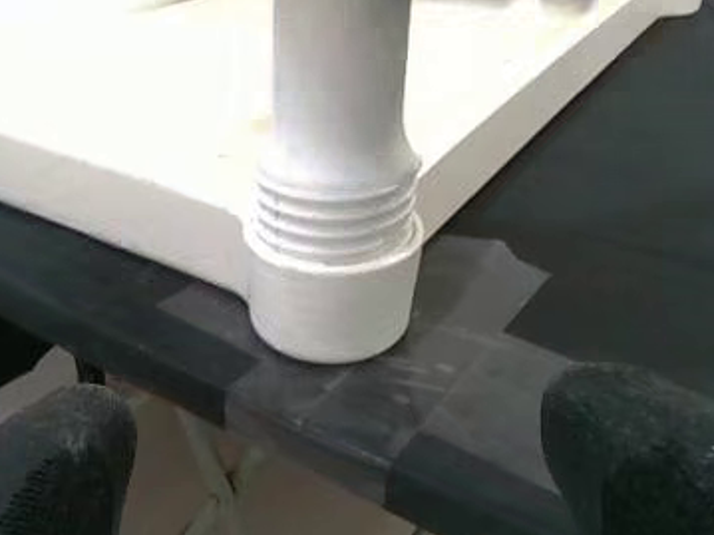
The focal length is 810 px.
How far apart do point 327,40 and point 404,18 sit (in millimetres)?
21

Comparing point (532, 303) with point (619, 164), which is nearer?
point (532, 303)

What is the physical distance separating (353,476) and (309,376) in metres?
0.034

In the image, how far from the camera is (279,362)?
0.794ft

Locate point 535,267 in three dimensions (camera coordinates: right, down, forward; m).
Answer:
(0.063, 0.000, 0.295)

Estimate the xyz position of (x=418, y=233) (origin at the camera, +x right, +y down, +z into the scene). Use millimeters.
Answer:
(18, -10, 246)

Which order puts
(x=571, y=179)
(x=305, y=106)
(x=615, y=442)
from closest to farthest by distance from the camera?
(x=615, y=442) < (x=305, y=106) < (x=571, y=179)

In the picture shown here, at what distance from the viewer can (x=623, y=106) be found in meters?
0.435

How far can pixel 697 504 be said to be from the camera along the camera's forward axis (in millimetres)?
74

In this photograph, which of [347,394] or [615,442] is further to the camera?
[347,394]

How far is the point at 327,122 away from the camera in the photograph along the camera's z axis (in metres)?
0.213

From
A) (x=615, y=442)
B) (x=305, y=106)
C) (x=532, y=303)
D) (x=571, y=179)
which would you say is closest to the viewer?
(x=615, y=442)

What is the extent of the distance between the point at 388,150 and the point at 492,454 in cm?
8.6

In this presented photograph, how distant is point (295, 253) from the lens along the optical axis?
0.230 m

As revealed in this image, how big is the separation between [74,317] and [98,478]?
19.4 cm

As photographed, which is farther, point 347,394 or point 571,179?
point 571,179

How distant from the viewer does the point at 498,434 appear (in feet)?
0.725

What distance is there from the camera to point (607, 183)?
0.355 meters

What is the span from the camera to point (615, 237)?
12.43 inches

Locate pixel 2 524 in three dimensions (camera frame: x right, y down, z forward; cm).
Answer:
(-3.0, 2.2, 6.6)

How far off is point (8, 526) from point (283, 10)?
0.160m

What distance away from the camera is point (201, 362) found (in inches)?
9.50

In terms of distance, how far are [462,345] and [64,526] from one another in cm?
19.2
